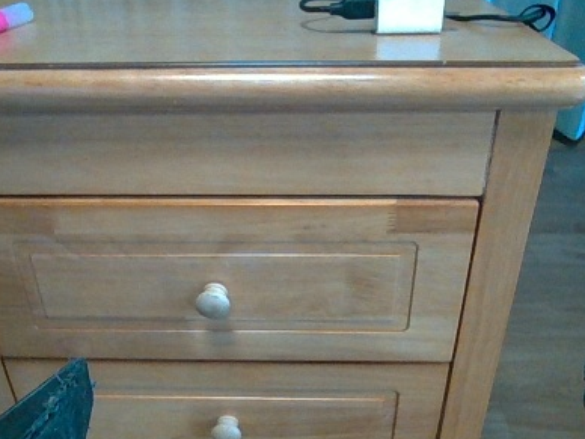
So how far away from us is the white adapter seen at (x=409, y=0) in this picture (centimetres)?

42.9

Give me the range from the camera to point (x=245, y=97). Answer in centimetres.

36.6

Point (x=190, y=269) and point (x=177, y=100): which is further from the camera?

point (x=190, y=269)

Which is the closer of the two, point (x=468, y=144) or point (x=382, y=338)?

point (x=468, y=144)

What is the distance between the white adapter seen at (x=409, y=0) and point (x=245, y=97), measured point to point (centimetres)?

15.1

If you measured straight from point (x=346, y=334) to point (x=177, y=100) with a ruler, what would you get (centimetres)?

22.3

